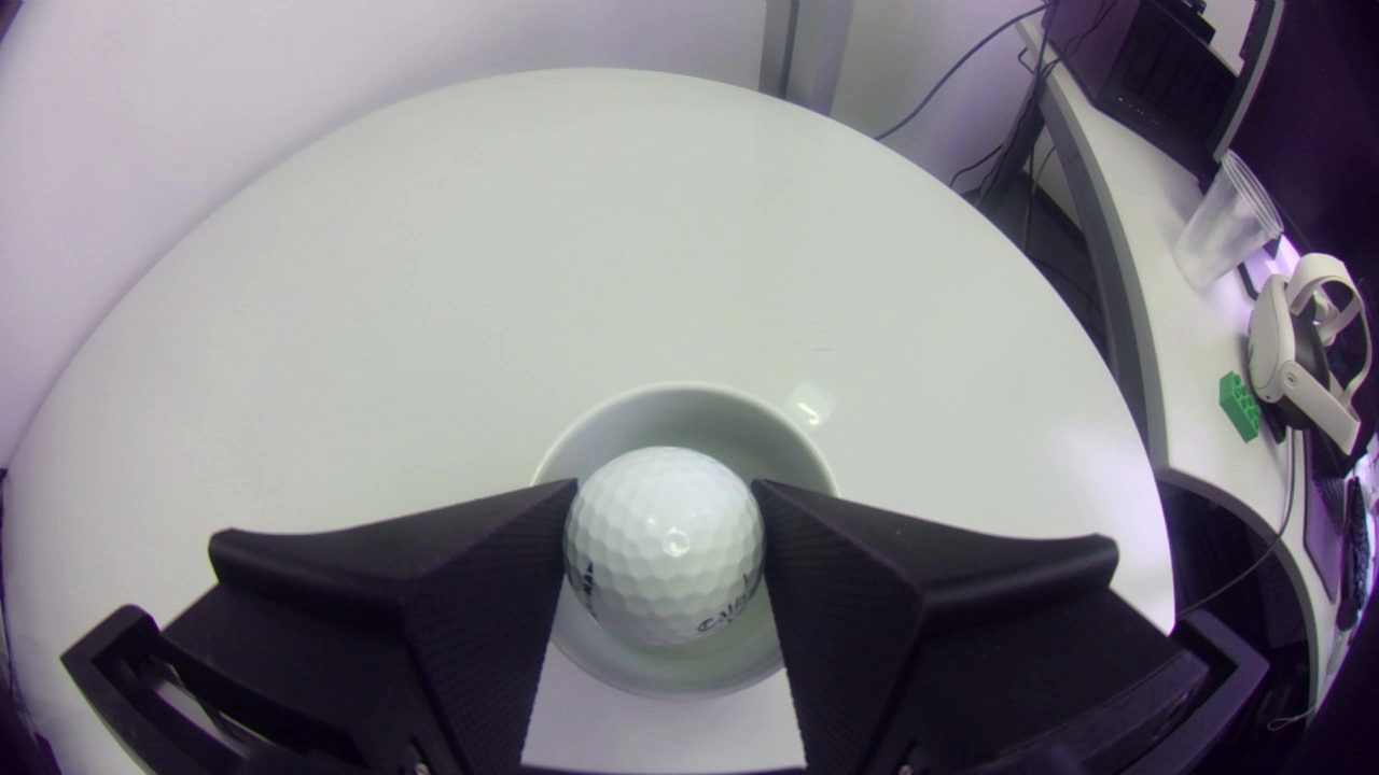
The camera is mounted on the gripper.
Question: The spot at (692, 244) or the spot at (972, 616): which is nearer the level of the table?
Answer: spot at (692, 244)

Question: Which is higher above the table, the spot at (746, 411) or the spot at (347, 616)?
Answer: spot at (347, 616)

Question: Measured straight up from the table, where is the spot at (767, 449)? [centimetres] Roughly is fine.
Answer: 9

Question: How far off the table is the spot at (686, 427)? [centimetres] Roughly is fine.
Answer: 9

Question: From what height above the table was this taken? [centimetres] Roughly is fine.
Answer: 22

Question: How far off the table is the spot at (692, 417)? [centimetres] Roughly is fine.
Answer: 9

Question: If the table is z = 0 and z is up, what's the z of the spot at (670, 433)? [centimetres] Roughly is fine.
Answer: 9

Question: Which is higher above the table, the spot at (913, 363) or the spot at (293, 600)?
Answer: spot at (293, 600)

